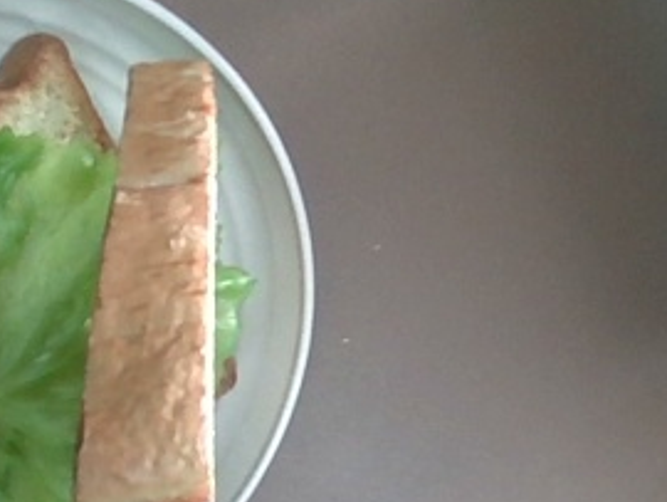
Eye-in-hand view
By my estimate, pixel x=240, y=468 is 29.3 cm from the camera.
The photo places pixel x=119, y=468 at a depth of 11.4 cm.
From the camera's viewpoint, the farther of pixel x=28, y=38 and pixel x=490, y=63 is pixel x=490, y=63.
